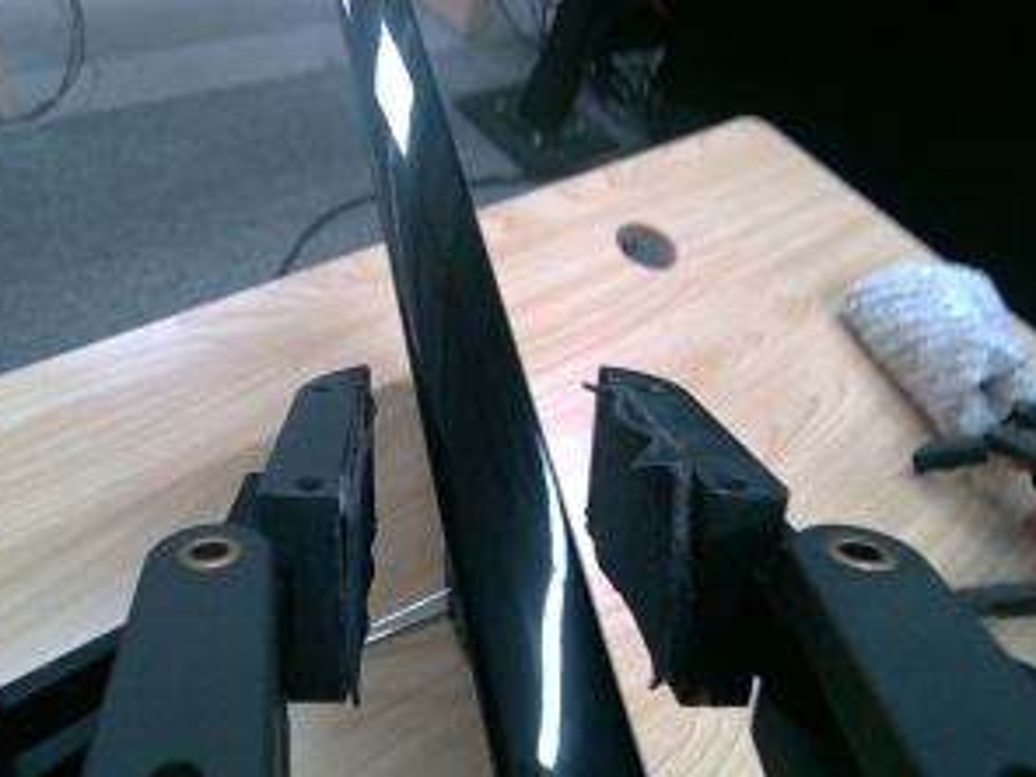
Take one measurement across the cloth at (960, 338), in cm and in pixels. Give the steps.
Actual span ~ 9.1 cm
Opposite edges: (898, 381), (1005, 309)
Apparent span = sqrt((1005 - 898)**2 + (381 - 309)**2) = 129 px
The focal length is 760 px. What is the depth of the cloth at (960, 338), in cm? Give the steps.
Distance = focal length * actual span / apparent span = 760 * 9.1 / 129 = 53.6 cm
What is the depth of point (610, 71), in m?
1.744
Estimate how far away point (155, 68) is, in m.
1.623
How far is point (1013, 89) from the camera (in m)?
0.818
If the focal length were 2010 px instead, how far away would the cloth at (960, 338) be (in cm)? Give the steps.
Distance = focal length * actual span / apparent span = 2010 * 9.1 / 129 = 141.8 cm
